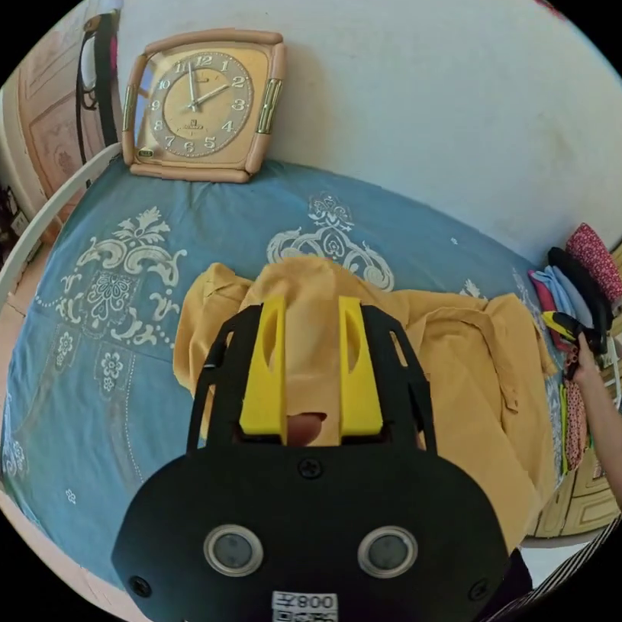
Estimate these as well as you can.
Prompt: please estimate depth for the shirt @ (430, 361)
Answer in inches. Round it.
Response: 13 inches.

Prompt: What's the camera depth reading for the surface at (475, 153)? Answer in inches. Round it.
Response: 17 inches.

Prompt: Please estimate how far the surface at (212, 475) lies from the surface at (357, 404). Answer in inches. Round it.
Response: 2 inches.

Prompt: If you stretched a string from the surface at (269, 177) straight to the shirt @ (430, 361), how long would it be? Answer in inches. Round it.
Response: 22 inches.

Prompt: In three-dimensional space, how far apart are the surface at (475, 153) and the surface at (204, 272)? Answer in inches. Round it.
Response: 31 inches.

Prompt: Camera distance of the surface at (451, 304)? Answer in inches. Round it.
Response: 15 inches.

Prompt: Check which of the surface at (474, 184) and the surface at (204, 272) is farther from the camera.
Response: The surface at (474, 184).

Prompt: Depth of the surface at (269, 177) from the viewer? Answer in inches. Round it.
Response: 19 inches.

